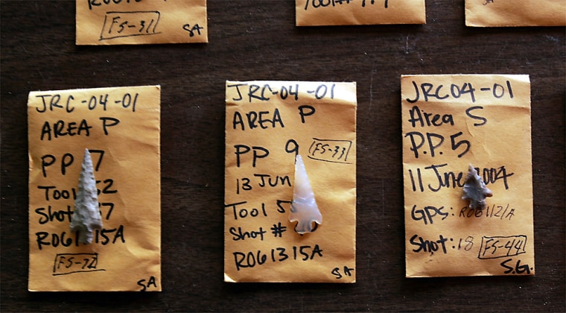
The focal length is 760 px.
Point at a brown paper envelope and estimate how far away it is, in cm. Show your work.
Pixel: (117, 187)
Opposite edges: (94, 89), (94, 290)
Size in pixels = 290 - 89 = 201 px
True size ~ 8.9 cm
Distance from the camera = focal length * true size / size in pixels = 760 * 8.9 / 201 = 33.7 cm
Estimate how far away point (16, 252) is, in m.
0.339
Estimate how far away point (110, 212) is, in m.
0.335
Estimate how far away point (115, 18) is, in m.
0.338
